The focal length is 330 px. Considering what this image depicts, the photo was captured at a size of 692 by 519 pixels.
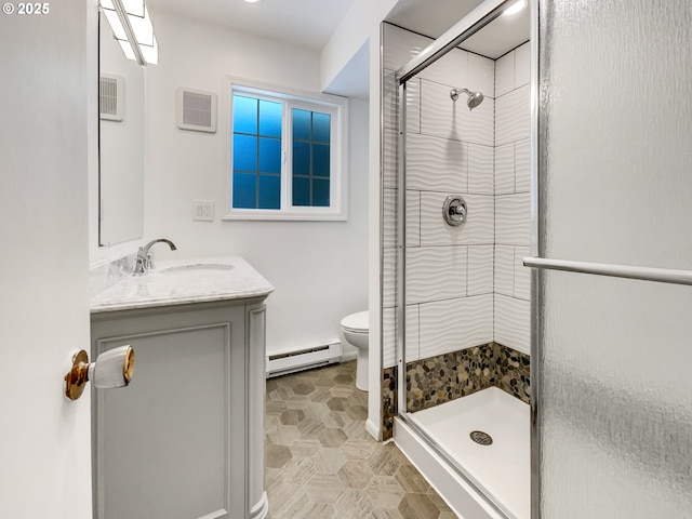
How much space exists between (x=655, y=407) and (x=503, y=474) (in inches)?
34.6

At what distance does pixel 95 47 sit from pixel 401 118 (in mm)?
1296

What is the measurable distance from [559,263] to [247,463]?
120 centimetres

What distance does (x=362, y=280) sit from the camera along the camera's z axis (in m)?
2.85

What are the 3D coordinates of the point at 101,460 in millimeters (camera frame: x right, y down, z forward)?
(-717, 587, 970)

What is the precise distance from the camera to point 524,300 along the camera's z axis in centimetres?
197

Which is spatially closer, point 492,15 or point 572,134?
point 572,134

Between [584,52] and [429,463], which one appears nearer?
[584,52]

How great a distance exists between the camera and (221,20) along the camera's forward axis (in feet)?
7.14

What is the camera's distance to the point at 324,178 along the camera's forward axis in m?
2.75

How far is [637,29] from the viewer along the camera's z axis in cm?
78

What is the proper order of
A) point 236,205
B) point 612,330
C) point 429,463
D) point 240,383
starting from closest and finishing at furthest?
1. point 612,330
2. point 240,383
3. point 429,463
4. point 236,205

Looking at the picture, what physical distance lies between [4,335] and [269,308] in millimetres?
2198

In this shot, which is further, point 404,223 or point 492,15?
point 404,223

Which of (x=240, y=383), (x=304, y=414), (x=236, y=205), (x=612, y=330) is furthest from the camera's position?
(x=236, y=205)

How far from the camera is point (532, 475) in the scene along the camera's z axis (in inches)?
39.8

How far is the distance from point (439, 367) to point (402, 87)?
1.53 metres

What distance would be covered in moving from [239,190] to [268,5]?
46.2 inches

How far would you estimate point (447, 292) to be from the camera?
6.28ft

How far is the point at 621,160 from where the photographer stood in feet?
2.65

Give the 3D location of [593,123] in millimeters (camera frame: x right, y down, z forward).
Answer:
(639, -351, 857)

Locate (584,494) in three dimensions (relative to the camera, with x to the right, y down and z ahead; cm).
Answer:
(64, 63, 89)

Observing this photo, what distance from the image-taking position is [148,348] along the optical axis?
101 centimetres
